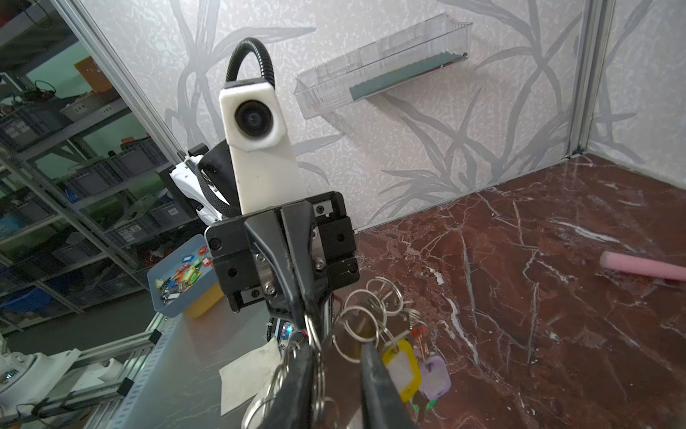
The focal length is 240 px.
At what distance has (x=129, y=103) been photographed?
57.5 cm

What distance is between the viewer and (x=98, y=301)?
2.664 metres

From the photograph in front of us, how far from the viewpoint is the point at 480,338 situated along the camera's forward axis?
389 millimetres

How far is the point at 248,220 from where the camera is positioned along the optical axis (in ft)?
0.505

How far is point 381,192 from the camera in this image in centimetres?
74.8

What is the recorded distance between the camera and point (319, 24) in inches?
21.01

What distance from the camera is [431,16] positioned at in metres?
0.530

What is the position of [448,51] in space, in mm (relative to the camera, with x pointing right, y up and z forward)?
(222, 300, 468)

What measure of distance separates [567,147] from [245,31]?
887mm

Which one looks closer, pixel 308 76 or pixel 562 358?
pixel 562 358

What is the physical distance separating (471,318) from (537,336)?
8.8 cm

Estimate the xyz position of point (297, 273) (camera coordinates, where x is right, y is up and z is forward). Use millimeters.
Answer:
(-17, -25, 112)

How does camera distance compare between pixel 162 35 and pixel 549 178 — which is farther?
pixel 549 178

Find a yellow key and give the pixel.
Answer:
[402,368]

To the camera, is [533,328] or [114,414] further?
[114,414]

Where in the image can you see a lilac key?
(435, 375)

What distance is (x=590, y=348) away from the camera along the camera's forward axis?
13.04 inches

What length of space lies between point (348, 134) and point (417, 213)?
280 mm

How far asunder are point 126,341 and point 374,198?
81.2 centimetres
